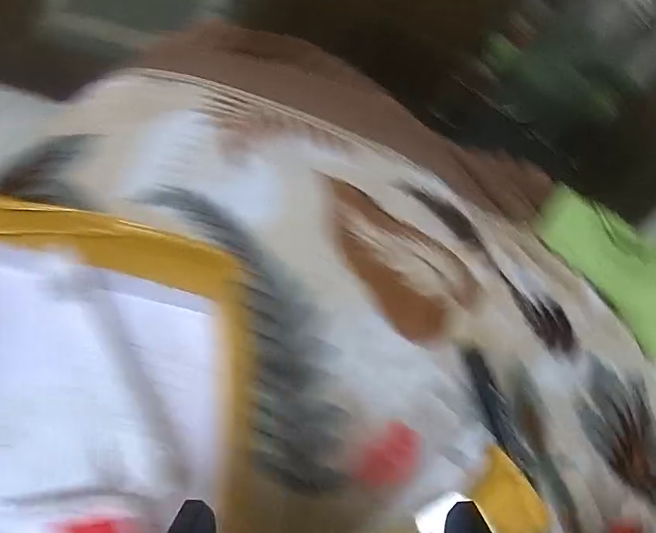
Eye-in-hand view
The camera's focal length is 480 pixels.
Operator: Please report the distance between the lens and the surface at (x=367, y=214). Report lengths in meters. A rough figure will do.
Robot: The depth is 0.38 m.
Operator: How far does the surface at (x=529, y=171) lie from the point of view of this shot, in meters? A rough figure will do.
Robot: It's roughly 0.54 m from the lens.
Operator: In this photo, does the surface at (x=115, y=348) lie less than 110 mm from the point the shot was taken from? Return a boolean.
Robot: false
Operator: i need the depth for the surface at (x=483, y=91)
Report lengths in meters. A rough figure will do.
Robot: Close to 0.91 m.
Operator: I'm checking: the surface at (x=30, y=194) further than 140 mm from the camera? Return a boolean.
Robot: true
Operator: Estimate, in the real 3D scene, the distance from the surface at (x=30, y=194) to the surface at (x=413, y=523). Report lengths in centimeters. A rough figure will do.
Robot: Best guess: 31 cm.
